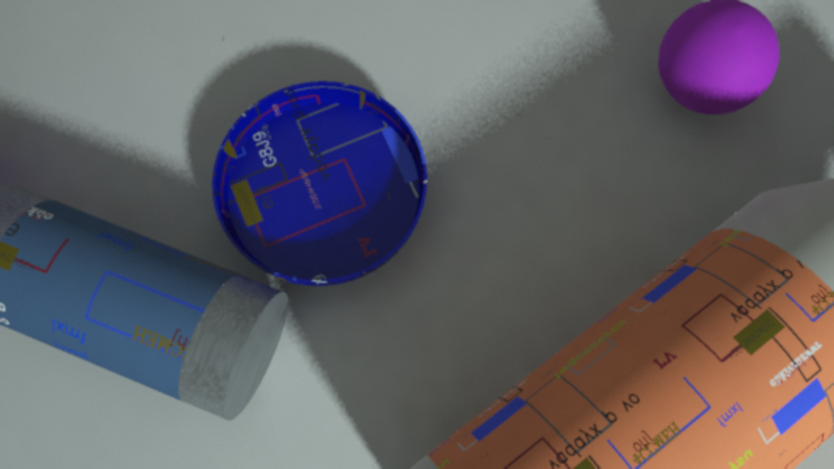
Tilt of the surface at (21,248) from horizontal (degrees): 4
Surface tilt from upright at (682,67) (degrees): 24
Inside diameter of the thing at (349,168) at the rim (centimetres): 7
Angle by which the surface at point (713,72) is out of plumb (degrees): 41
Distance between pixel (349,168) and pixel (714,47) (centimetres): 13
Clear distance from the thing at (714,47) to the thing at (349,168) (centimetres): 9
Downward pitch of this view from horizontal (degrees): 73
